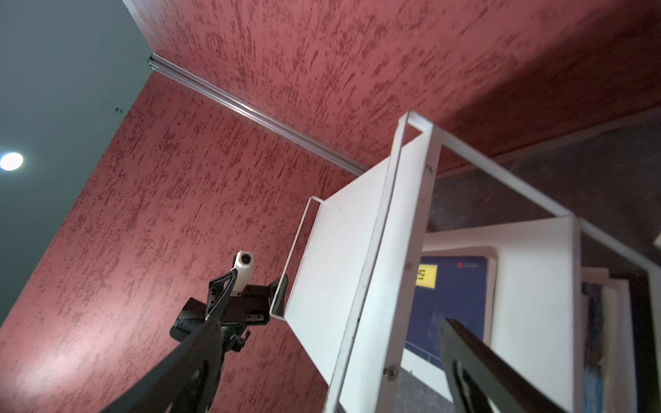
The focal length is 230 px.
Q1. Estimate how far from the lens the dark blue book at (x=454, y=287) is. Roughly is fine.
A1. About 30 cm.

